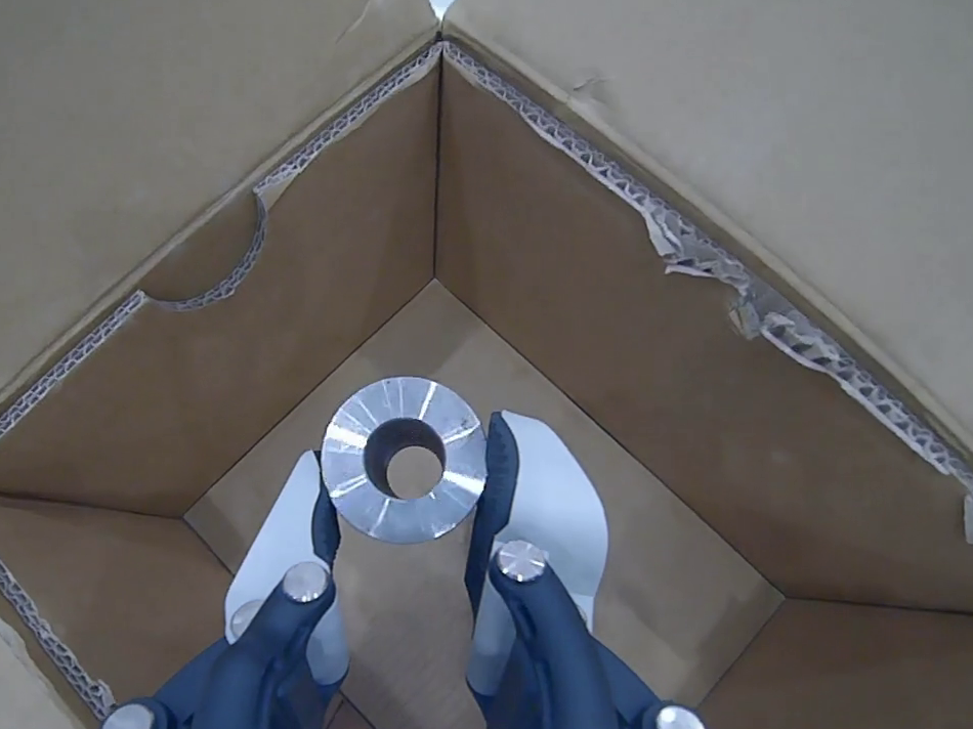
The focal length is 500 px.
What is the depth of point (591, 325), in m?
0.227
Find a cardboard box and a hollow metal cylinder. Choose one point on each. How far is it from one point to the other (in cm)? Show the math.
Cardboard box: at (725, 186), depth ≈ 15.2 cm
Hollow metal cylinder: at (388, 416), depth ≈ 11.6 cm
Gap across the image ≈ 13.1 cm
Depth gap = 15.2 − 11.6 = 3.6 cm
Distance = √(gap across the image² + depth gap²) = √(13.1² + 3.6²) = 13.6 cm
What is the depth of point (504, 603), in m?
0.085
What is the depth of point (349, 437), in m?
0.115
